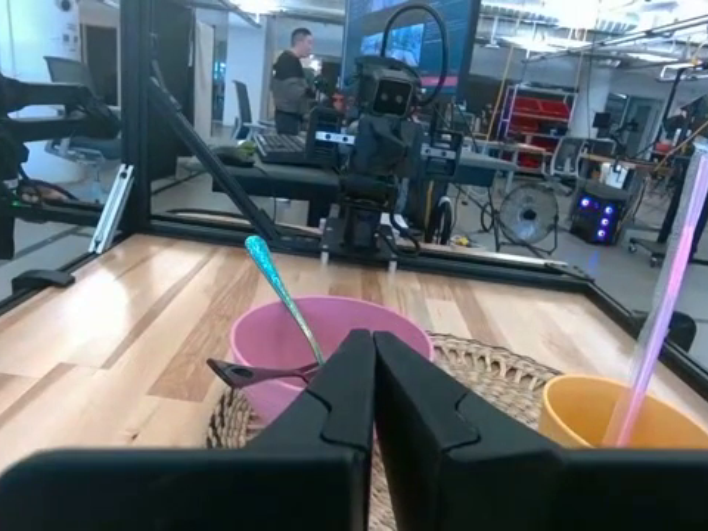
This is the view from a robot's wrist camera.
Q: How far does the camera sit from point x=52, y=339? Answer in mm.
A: Close to 432 millimeters.
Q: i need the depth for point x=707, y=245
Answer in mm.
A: Somewhere near 5124 millimeters.
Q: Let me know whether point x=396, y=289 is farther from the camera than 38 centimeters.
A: yep
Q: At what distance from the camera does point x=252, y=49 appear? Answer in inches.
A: Roughly 174.5 inches from the viewpoint.
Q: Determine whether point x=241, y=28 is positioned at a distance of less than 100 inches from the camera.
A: nope
